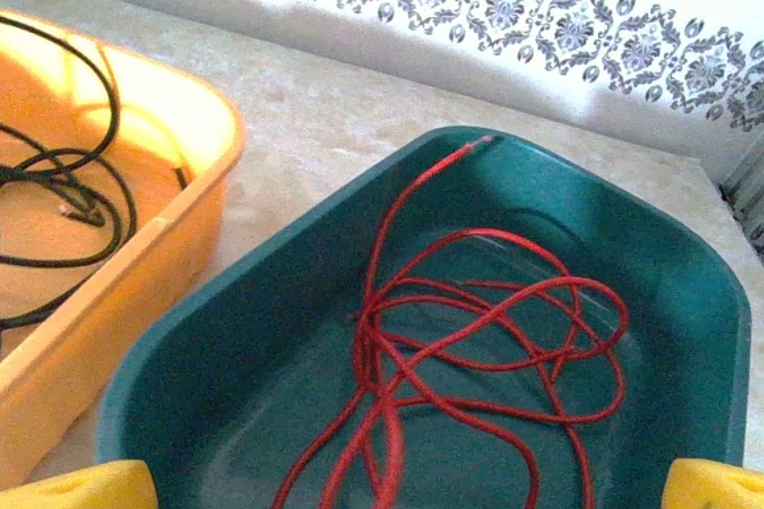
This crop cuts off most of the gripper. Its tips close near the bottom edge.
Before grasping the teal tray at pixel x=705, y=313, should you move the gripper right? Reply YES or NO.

YES.

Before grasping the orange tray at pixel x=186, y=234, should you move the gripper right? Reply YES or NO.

NO.

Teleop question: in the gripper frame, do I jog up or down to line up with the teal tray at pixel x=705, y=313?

You'd move down.

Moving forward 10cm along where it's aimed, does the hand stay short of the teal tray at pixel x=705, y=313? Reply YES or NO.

YES.

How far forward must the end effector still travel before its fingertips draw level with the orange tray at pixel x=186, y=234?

Around 0.114m forward.

